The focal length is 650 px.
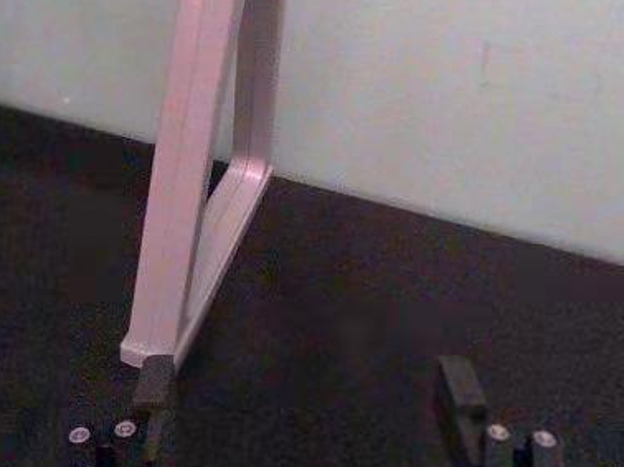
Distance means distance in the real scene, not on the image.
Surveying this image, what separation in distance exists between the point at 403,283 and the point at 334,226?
5.4cm

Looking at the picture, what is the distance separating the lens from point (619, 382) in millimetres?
334

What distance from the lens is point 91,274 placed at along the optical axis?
0.322 metres

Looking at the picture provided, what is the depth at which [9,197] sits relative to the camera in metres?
0.354

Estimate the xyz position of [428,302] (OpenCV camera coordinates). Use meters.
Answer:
(0.061, 0.036, 0.351)

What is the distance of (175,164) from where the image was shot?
244 millimetres

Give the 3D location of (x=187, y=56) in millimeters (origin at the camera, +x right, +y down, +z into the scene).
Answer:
(-45, -64, 228)

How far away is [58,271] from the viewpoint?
320 millimetres

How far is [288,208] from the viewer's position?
15.43 inches

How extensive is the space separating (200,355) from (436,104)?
0.644ft

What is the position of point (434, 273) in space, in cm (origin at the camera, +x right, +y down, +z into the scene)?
(6.8, 2.1, 37.1)

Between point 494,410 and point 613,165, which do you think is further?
point 613,165

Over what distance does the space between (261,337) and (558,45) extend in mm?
219

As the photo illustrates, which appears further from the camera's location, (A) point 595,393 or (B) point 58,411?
(A) point 595,393

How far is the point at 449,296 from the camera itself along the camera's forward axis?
1.177ft

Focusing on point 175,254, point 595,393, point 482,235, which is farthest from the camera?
point 482,235

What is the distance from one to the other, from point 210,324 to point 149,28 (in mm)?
190

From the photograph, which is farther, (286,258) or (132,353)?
(286,258)

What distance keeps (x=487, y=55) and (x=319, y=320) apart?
172 mm

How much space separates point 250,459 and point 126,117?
0.826 feet

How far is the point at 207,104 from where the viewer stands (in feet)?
0.766

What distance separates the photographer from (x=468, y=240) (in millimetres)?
400

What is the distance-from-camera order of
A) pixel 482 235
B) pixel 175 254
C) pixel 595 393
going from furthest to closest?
1. pixel 482 235
2. pixel 595 393
3. pixel 175 254
